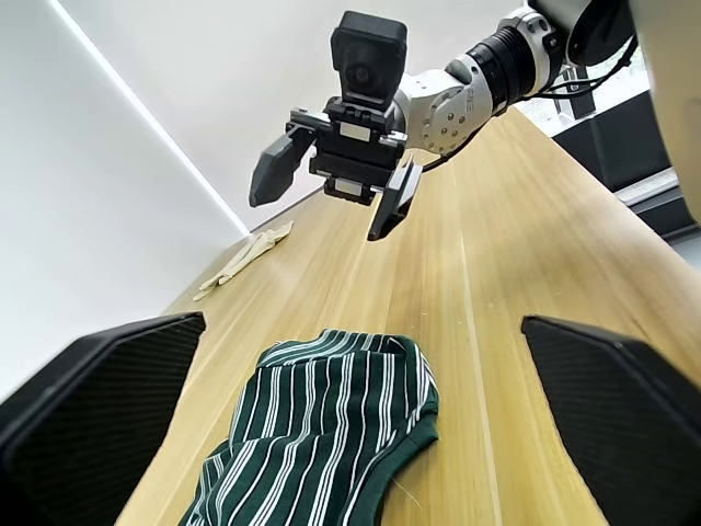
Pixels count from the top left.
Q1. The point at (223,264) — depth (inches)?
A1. 37.8 inches

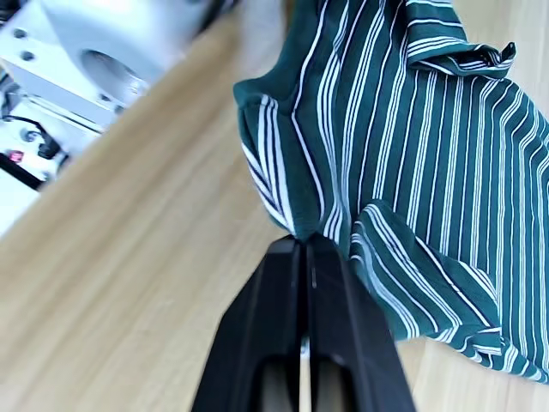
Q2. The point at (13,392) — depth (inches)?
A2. 4.0 inches

